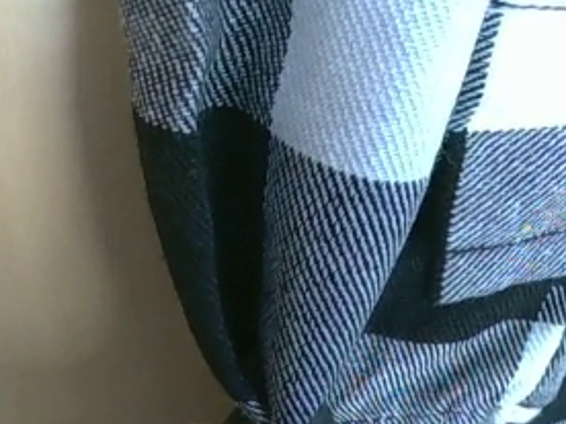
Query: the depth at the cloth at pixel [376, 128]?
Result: 97 millimeters
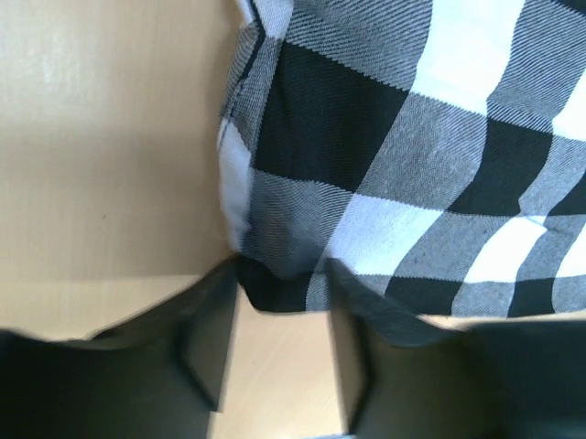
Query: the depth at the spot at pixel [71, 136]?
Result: 101 millimeters
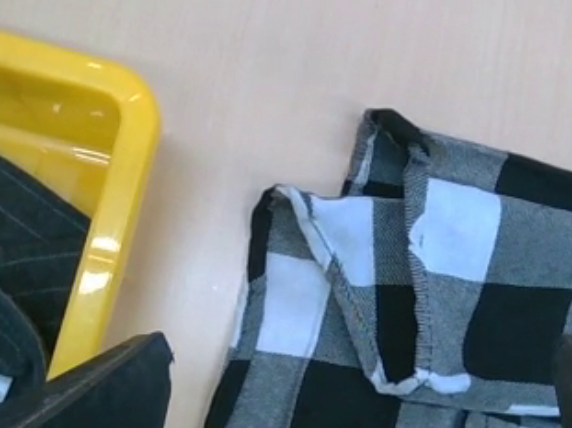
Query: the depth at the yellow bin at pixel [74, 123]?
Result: 280 millimeters
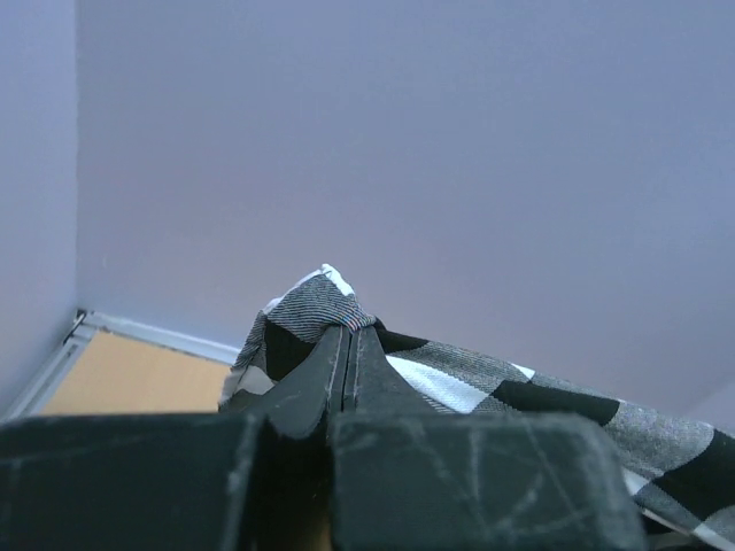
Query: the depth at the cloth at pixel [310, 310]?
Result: 147 millimeters
